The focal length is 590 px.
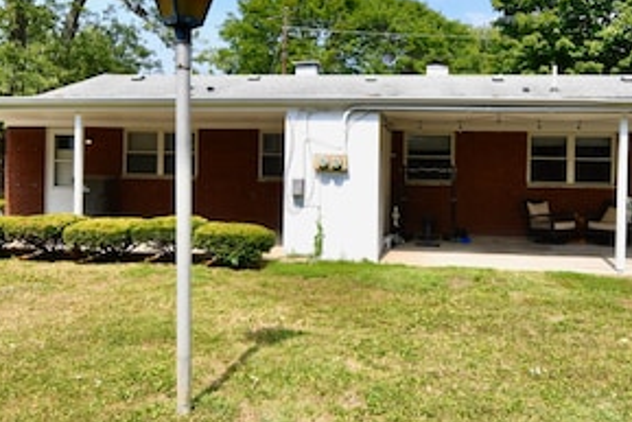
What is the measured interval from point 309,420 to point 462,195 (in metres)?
9.06

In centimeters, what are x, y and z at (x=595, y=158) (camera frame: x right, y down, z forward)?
(569, -108, 1157)

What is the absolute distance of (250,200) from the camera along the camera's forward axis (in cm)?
1267

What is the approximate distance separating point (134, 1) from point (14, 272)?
53.8ft

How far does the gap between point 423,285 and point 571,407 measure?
3661 millimetres

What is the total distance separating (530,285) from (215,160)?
7.33 meters

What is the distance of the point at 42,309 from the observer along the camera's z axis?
660 centimetres

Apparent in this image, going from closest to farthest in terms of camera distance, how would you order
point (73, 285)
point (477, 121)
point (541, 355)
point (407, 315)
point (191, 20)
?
point (191, 20)
point (541, 355)
point (407, 315)
point (73, 285)
point (477, 121)

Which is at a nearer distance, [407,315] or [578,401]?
[578,401]

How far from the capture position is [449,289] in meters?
7.40

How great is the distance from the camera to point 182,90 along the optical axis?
3.77m

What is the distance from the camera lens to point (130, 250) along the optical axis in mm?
9704

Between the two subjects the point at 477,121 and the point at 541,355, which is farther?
the point at 477,121

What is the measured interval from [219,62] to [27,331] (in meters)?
21.3

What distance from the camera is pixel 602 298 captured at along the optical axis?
698 centimetres

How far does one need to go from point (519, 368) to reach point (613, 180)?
326 inches

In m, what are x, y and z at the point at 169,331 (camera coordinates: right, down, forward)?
(-1.35, 1.10, 5.74)

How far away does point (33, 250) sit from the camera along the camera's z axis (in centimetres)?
1021

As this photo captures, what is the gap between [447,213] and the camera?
12298mm

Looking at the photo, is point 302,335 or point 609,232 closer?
point 302,335

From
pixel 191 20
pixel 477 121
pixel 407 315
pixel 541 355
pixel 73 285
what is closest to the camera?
pixel 191 20

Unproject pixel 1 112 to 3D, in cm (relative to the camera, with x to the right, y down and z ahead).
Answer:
(-555, -179, 1075)

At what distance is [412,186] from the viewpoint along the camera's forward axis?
12.3m
